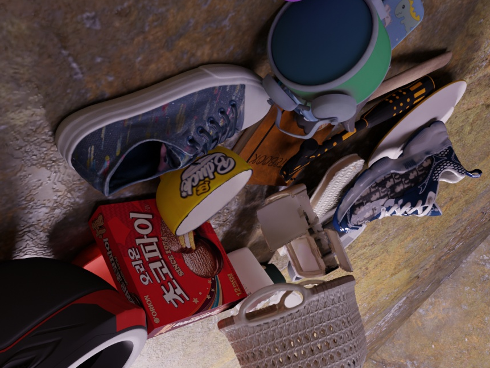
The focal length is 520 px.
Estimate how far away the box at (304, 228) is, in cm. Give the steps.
Opposite edges: (271, 195), (326, 274)
Real size parallel to the image plane ≈ 14.1 cm
Apparent size = √((326 - 271)² + (274 - 195)²) = 96 px
Depth = focal length × real size / apparent size = 520 × 14.1 / 96 = 76.4 cm
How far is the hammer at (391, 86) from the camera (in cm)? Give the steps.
Opposite edges: (344, 126), (449, 50)
Real size parallel to the image plane ≈ 18.5 cm
Apparent size = √((449 - 344)² + (126 - 50)²) = 130 px
Depth = focal length × real size / apparent size = 520 × 18.5 / 130 = 74.0 cm
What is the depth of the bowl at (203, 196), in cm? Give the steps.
Opposite edges: (160, 216), (241, 157)
Real size parallel to the image plane ≈ 11.6 cm
Apparent size = √((241 - 160)² + (216 - 157)²) = 100 px
Depth = focal length × real size / apparent size = 520 × 11.6 / 100 = 60.3 cm
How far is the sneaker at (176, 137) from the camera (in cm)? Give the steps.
Opposite edges: (67, 162), (263, 87)
Real size parallel to the image plane ≈ 21.3 cm
Apparent size = √((263 - 67)² + (162 - 87)²) = 210 px
Depth = focal length × real size / apparent size = 520 × 21.3 / 210 = 52.7 cm
